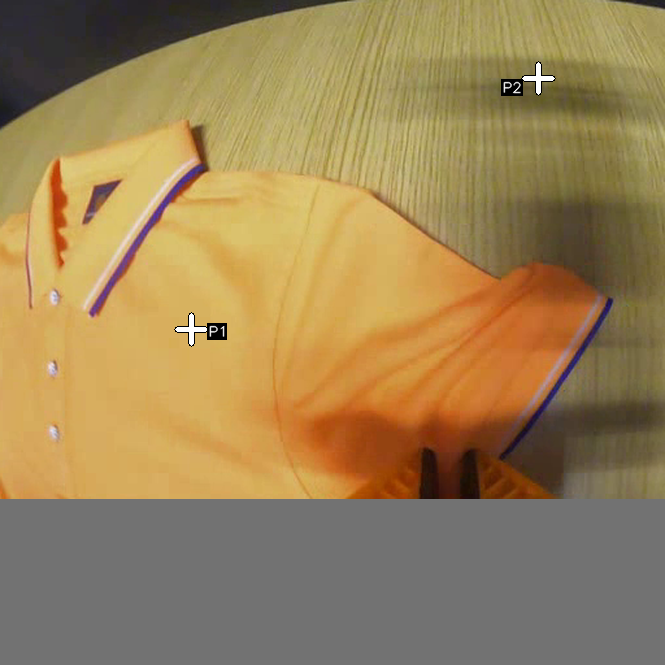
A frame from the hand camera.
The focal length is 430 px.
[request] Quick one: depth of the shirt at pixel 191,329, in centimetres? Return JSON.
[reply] {"estimate_cm": 18.1}
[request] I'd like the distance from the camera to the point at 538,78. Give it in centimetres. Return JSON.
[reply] {"estimate_cm": 18.1}
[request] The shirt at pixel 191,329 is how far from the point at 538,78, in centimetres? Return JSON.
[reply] {"estimate_cm": 21.9}
